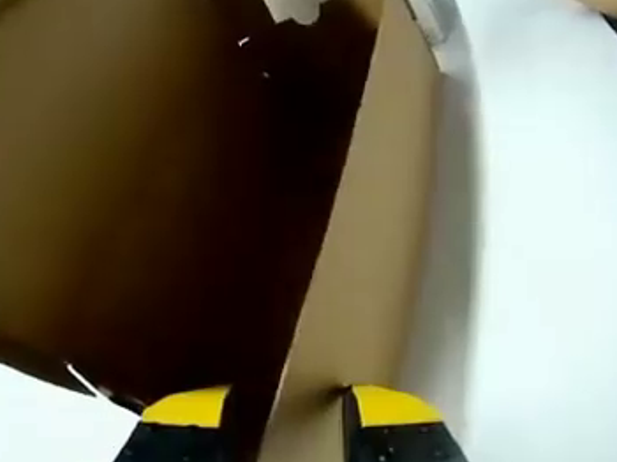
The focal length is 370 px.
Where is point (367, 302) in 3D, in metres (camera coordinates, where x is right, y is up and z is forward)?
(0.024, -0.028, 0.146)

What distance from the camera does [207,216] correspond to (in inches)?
9.07

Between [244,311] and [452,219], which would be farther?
[244,311]

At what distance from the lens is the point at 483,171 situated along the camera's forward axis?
8.19 inches

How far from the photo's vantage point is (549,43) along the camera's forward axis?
225 mm

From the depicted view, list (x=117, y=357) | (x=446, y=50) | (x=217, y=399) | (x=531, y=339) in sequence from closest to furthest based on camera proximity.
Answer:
(x=217, y=399) → (x=531, y=339) → (x=117, y=357) → (x=446, y=50)

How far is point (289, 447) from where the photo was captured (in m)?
0.103

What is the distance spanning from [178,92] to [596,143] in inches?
10.25

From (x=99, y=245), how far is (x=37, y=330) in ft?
0.178

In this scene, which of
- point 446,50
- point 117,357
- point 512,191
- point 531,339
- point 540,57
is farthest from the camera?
point 446,50

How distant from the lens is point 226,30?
0.248 metres

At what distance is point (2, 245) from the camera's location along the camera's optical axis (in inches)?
4.74

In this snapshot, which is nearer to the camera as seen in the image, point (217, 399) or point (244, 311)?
point (217, 399)

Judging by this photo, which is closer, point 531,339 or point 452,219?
point 531,339

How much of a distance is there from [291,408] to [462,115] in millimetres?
224

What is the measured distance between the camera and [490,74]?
0.244 meters

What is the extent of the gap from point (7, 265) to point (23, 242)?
0.013 meters

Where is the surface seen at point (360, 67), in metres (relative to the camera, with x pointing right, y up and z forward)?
(0.043, 0.129, 0.273)

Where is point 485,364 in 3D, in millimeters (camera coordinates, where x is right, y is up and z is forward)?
(84, -62, 152)

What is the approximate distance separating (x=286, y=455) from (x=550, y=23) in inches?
14.02

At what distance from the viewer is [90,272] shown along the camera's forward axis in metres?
0.162

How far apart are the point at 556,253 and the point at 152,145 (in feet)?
0.742

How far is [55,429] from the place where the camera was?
1.058 ft
